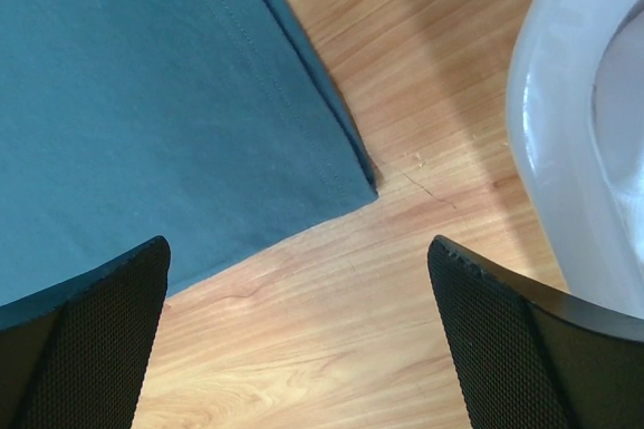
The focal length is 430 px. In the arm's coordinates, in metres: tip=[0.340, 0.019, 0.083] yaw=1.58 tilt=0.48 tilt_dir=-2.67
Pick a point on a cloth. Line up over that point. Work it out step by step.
Cloth: pixel (143, 93)
Spot straight below the gripper: (331, 180)
Offset right in the picture ≈ -0.093 m
Offset up in the picture ≈ 0.037 m
Picture right, in the arm's axes = (cos(yaw), sin(yaw)) = (cos(1.58), sin(1.58)) = (-0.009, 1.000)
Picture up, in the arm's axes = (-sin(yaw), cos(yaw)) = (-1.000, -0.009)
Move = offset right × picture right + offset up × picture up = -0.093 × (-0.009, 1.000) + 0.037 × (-1.000, -0.009) = (-0.036, -0.093) m
Goal = tip + move = (0.340, 0.019) + (-0.036, -0.093) = (0.304, -0.074) m
Length of the move = √((-0.036)² + (-0.093)²) = 0.100 m
Lined up before moving (within 0.02 m)? 0.100 ≥ 0.02, so no
